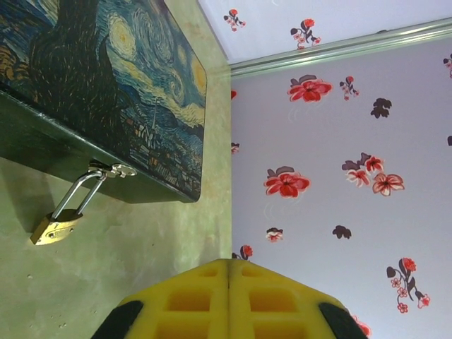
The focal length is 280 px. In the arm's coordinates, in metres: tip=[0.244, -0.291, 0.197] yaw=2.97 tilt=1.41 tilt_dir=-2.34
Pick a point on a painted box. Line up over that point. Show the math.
Painted box: at (106, 85)
Spot straight below the gripper: (19, 260)
Error right in the image ~ 0.018 m
Error up in the image ~ 0.114 m
Image right, in the arm's axes = (cos(yaw), sin(yaw)) = (cos(2.97), sin(2.97)) = (-0.985, 0.171)
Image up, in the arm's axes = (-sin(yaw), cos(yaw)) = (-0.171, -0.985)
Move = error right * image right + error up * image up = 0.018 * (-0.985, 0.171) + 0.114 * (-0.171, -0.985) = (-0.037, -0.109) m
Target = tip + move = (0.244, -0.291) + (-0.037, -0.109) = (0.207, -0.400) m
Length of the move = sqrt((-0.037)**2 + (-0.109)**2) = 0.115 m
Lined up to begin with (within 0.02 m)? 0.115 >= 0.02, so no
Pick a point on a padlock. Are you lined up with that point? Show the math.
Padlock: at (55, 227)
Spot straight below the gripper: (19, 260)
Error right in the image ~ 0.066 m
Error up in the image ~ 0.033 m
Image right, in the arm's axes = (cos(yaw), sin(yaw)) = (cos(2.97), sin(2.97)) = (-0.985, 0.171)
Image up, in the arm's axes = (-sin(yaw), cos(yaw)) = (-0.171, -0.985)
Move = error right * image right + error up * image up = 0.066 * (-0.985, 0.171) + 0.033 * (-0.171, -0.985) = (-0.071, -0.021) m
Target = tip + move = (0.244, -0.291) + (-0.071, -0.021) = (0.173, -0.312) m
Length of the move = sqrt((-0.071)**2 + (-0.021)**2) = 0.074 m
Lined up (within 0.02 m)? 0.074 >= 0.02, so no
